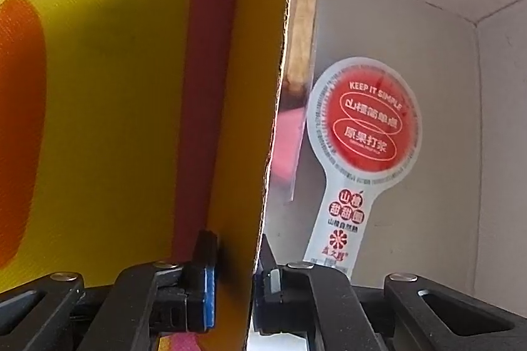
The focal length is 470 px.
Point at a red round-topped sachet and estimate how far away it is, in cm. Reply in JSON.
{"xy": [362, 144], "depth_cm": 20.6}
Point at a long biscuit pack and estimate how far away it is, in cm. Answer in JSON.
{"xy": [305, 12], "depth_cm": 18.2}
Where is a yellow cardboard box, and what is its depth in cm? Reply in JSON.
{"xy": [265, 69], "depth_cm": 13.8}
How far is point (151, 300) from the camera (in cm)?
8.6
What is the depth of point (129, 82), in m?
0.191
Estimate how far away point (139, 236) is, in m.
0.182
